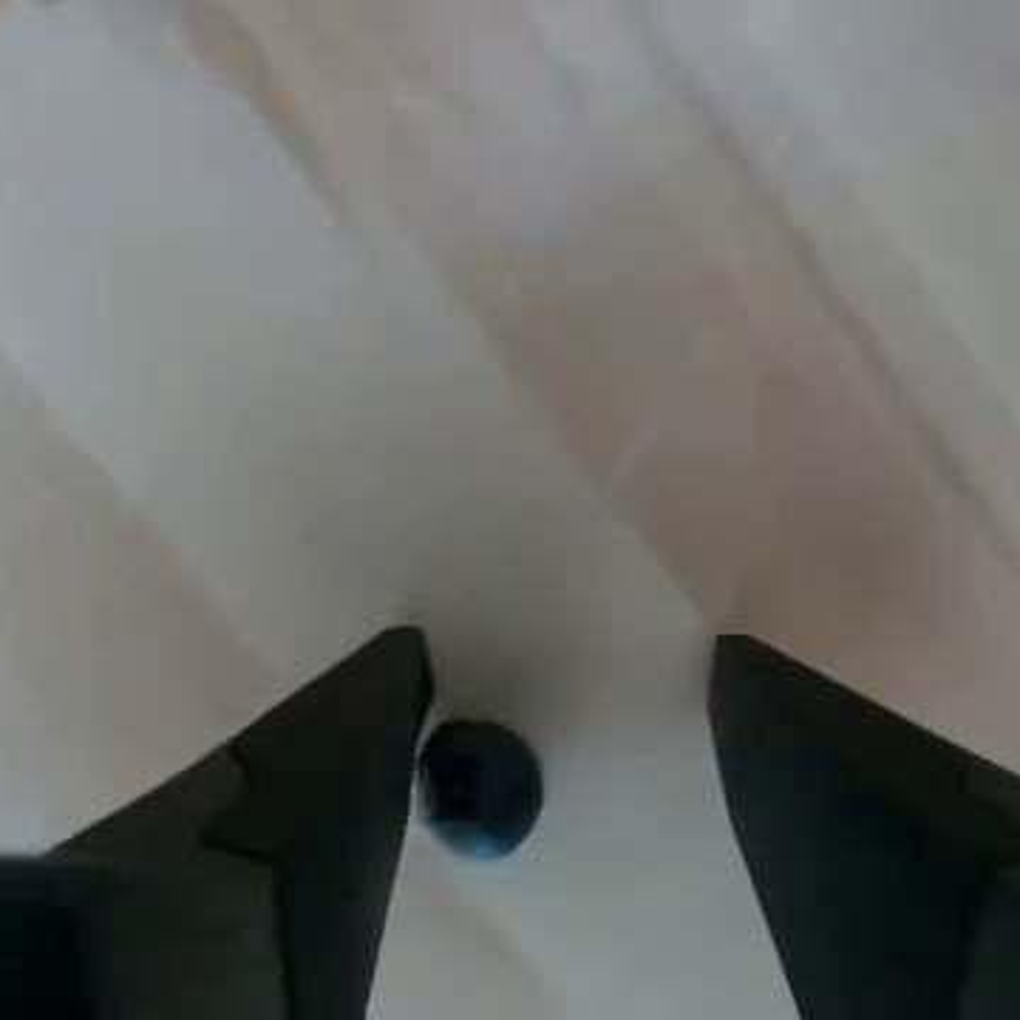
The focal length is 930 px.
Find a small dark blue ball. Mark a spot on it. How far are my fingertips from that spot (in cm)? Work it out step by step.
Where the fingertips would meet: at (567, 671), depth ≈ 10.9 cm
Small dark blue ball: at (477, 789), depth ≈ 10.6 cm
Ahead = object depth - fingertip depth = 10.6 - 10.9 = -0.3 cm
Right of the fingertips ≈ -1.1 cm
Down from the fingertips ≈ 1.3 cm
Straight-line distance = √(ahead² + right² + down²) = √((-0.3)² + (-1.1)² + 1.3²) = 1.7 cm
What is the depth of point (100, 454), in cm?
10.2
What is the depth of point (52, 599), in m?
0.105
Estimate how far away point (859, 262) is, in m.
0.102
